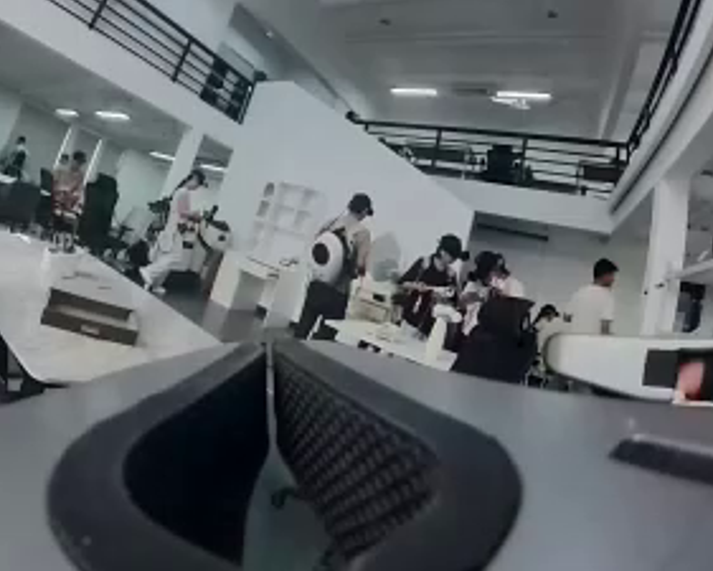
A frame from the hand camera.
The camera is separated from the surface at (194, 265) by 5.02 metres.
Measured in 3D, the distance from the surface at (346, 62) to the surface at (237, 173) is 4.24 metres.
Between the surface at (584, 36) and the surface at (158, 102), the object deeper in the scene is the surface at (584, 36).
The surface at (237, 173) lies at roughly 5.48 metres from the camera.
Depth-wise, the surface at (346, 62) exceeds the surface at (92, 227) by 3.98 metres.
